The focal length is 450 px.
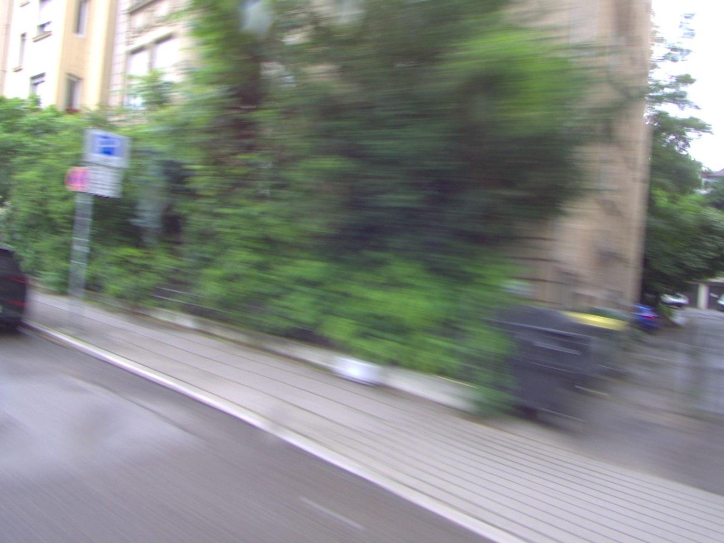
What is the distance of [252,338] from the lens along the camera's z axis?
314 inches

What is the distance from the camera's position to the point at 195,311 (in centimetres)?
995

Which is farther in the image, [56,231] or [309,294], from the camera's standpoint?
[56,231]

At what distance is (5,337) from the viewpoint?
7.06 m

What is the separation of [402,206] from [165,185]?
239 inches

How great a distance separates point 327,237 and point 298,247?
945 millimetres

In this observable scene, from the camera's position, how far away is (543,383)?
543 centimetres

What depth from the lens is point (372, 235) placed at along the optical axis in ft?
22.8

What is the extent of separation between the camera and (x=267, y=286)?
7.97 m

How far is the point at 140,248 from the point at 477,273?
945 cm

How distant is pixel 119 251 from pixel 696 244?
30907 mm

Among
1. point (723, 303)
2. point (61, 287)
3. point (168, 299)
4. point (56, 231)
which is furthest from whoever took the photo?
point (723, 303)

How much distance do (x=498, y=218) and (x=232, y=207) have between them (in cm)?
531

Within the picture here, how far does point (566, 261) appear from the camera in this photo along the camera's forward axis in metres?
9.49

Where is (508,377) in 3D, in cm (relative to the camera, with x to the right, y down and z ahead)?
(187, 130, 563)

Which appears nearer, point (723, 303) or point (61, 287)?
point (61, 287)

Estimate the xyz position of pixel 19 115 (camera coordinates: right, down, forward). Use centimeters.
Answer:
(-1131, -495, 1494)

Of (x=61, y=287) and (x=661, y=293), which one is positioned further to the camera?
(x=661, y=293)

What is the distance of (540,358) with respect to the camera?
17.9ft

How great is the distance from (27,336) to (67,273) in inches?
228

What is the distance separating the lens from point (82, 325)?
8.44 m

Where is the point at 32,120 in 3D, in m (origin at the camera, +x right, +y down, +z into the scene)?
(-10.63, -4.69, 14.60)

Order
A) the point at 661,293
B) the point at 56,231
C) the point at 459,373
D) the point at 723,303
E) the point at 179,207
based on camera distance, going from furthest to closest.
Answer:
the point at 723,303, the point at 661,293, the point at 56,231, the point at 179,207, the point at 459,373
